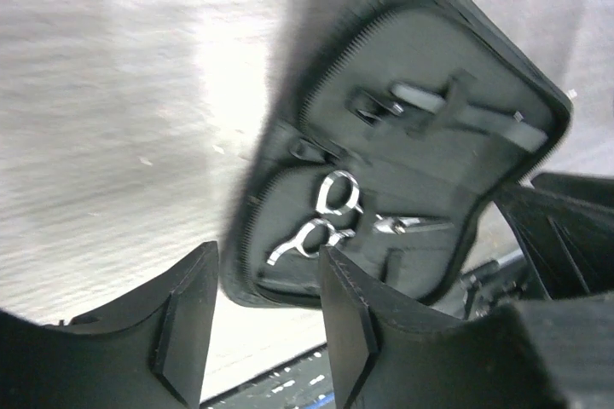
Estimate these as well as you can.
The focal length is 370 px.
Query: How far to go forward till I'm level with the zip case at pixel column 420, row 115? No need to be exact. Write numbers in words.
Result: nine centimetres
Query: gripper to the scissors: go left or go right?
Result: right
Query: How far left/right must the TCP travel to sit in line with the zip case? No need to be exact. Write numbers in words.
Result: right by eight centimetres
